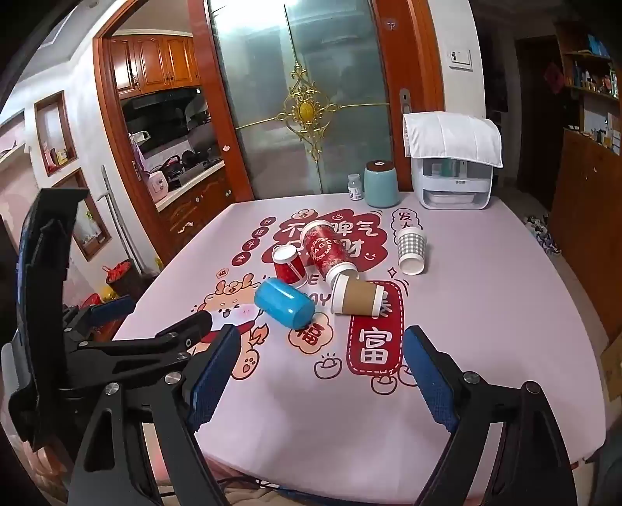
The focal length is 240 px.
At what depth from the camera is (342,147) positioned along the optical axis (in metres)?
0.813

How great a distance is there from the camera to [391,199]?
71.9cm

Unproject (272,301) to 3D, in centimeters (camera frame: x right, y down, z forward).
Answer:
(-8.8, 6.1, 41.9)

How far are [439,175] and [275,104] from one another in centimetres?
63.7

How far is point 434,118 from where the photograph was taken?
1.719ft

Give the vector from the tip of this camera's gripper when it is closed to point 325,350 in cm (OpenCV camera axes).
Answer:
(0.5, 10.2, 25.7)

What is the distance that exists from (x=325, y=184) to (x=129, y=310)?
2.856 feet

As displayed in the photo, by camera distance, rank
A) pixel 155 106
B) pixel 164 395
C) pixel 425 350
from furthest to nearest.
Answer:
pixel 155 106 → pixel 425 350 → pixel 164 395

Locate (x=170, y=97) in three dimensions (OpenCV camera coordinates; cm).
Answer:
(-135.2, -151.8, 139.4)

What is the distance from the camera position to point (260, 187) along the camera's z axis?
38.72 inches

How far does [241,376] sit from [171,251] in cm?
142.3

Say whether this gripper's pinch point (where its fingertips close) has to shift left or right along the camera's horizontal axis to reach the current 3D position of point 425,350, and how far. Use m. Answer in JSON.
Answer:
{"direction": "right", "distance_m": 0.045}

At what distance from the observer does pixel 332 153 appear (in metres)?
0.839

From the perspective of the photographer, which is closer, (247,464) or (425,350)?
(425,350)

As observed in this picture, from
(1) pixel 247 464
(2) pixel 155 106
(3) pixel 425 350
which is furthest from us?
(2) pixel 155 106

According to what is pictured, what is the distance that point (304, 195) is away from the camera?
0.979m

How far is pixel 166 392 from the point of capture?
0.065 m

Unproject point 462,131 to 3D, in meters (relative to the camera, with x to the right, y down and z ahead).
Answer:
(0.396, -0.382, 0.503)

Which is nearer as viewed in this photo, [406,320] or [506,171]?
[406,320]

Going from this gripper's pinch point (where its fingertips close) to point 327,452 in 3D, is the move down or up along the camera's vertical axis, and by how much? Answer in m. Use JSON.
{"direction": "down", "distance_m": 0.213}

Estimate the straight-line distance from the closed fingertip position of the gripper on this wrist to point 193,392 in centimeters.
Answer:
7.8

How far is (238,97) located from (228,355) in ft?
3.249

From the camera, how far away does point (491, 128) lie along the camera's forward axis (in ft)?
1.570

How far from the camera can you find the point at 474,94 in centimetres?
52.3

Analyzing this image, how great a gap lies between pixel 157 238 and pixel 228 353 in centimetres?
159.2

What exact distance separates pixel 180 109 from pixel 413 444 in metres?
2.955

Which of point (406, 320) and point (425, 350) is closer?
point (425, 350)
